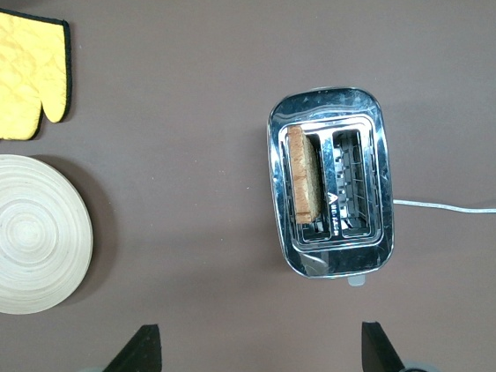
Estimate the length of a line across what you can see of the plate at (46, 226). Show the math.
Real size ≈ 27.7 cm
Opposite edges: (46, 164), (46, 308)
Size in the image = 308 − 164 = 144 px
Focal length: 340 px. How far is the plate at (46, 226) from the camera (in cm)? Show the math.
Distance = focal length × real size / size in the image = 340 × 27.7 / 144 = 65.4 cm
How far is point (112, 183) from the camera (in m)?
0.649
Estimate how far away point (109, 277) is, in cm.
66.9
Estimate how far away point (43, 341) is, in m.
0.692
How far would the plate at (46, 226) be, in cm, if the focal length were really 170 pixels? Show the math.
Distance = focal length × real size / size in the image = 170 × 27.7 / 144 = 32.7 cm
